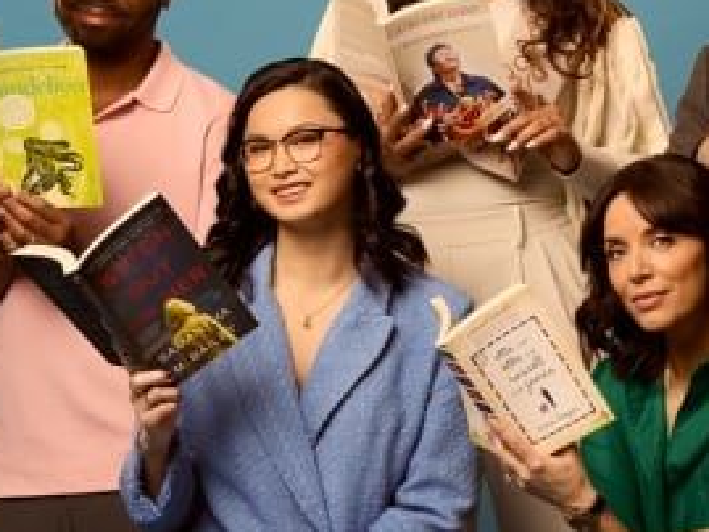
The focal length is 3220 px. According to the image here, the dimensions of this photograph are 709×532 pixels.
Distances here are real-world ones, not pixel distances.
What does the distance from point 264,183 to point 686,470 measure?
0.75 meters

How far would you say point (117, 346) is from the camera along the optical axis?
14.8 feet

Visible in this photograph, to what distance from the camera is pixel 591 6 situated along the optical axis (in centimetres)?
503

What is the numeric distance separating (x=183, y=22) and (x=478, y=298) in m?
1.60

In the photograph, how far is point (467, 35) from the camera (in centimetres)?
478

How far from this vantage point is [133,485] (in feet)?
15.2

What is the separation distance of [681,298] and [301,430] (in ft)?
1.90

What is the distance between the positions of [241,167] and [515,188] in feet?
1.58

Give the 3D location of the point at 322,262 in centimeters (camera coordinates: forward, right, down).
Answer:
(477, -5, -1)

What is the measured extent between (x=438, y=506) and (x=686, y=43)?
1.80 metres

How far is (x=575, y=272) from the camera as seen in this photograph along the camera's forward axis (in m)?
5.00

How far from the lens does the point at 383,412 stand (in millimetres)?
4668

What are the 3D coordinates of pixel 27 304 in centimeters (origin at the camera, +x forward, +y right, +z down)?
(502, -51, 6)

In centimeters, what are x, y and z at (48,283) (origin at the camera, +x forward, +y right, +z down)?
(457, -43, 2)

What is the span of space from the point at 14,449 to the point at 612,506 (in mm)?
995

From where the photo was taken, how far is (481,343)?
4.29 m

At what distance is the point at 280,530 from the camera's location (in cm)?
465

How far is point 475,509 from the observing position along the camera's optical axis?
15.6 feet
